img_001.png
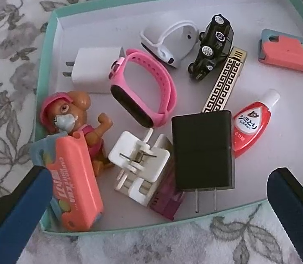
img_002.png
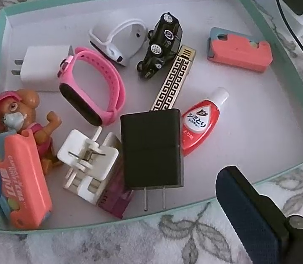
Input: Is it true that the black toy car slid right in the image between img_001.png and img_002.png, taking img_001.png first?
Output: no
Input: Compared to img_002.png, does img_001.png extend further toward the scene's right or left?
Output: left
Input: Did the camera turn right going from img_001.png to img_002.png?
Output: yes
